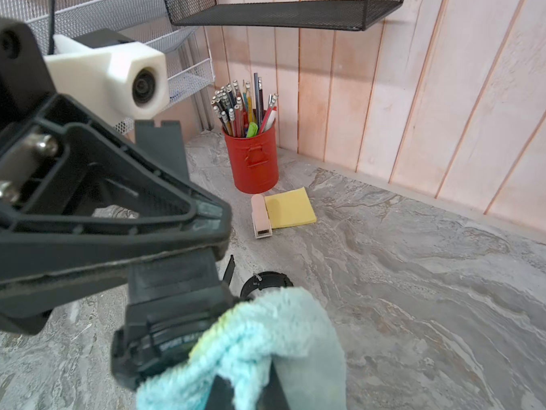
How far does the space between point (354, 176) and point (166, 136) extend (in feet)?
1.549

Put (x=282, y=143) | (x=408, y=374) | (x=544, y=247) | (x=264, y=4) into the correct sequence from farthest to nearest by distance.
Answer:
1. (x=282, y=143)
2. (x=264, y=4)
3. (x=544, y=247)
4. (x=408, y=374)

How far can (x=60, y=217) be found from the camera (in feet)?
0.250

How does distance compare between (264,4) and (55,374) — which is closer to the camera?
(55,374)

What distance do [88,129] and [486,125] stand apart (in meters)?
0.488

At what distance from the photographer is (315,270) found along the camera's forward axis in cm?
40.0

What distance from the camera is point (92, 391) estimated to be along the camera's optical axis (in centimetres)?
30.4

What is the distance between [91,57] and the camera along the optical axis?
0.406 ft

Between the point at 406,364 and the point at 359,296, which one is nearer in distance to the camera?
the point at 406,364

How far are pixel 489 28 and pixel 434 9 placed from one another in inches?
2.66

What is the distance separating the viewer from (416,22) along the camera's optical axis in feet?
1.304

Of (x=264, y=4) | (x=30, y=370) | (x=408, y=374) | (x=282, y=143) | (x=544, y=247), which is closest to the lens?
(x=408, y=374)

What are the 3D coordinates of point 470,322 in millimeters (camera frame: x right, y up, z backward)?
(226, -128, -334)

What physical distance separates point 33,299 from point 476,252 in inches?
18.77

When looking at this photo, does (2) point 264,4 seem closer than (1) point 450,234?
No

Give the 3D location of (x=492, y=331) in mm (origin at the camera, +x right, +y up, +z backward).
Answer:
(243, -133, -326)

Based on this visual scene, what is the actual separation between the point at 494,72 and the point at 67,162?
477 mm

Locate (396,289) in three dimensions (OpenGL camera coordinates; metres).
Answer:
(0.159, -0.104, -0.369)

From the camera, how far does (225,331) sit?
7.6 cm

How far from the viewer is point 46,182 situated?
8.3 cm

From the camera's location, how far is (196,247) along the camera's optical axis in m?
0.096

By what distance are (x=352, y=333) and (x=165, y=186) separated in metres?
0.311

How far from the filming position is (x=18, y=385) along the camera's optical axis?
0.312 metres
